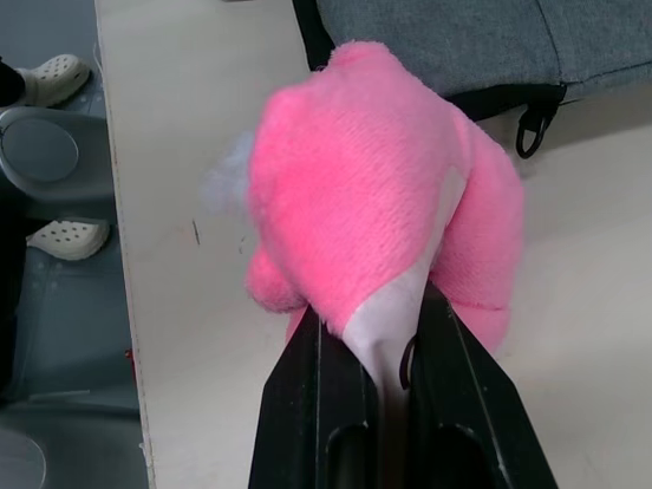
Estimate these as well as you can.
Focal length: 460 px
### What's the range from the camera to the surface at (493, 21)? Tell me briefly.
It's 15.9 cm away.

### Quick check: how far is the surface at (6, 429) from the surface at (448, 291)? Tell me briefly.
37.8 cm

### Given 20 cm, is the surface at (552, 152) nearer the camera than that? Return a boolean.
True

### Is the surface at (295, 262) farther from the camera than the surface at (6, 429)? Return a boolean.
False

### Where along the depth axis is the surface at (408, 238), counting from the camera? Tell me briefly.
That's 6.6 cm.

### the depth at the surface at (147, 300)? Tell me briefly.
19.3 cm.

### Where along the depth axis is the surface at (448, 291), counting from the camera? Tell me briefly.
Somewhere near 10.0 cm.

